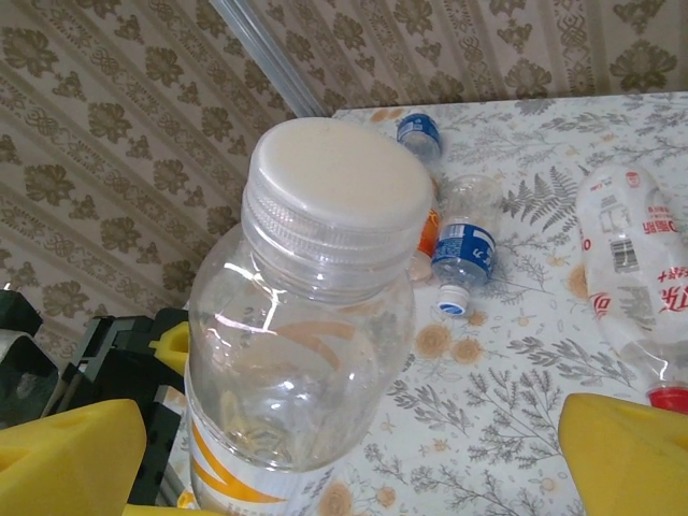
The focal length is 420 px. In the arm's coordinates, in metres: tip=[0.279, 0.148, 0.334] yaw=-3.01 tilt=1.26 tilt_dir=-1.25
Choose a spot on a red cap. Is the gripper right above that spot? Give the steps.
Red cap: at (670, 398)
Going straight down, the gripper lands: below the image
Error right in the image ≈ 0.101 m
Error up in the image ≈ 0.094 m
Image right, in the arm's axes = (cos(yaw), sin(yaw)) = (cos(-3.01), sin(-3.01)) = (-0.991, -0.131)
Image up, in the arm's axes = (-sin(yaw), cos(yaw)) = (0.131, -0.991)
Move = error right * image right + error up * image up = 0.101 * (-0.991, -0.131) + 0.094 * (0.131, -0.991) = (-0.088, -0.106) m
Goal = tip + move = (0.279, 0.148) + (-0.088, -0.106) = (0.191, 0.042) m
Length of the move = sqrt((-0.088)^2 + (-0.106)^2) = 0.138 m
Lined up (within 0.02 m)? 0.138 >= 0.02, so no
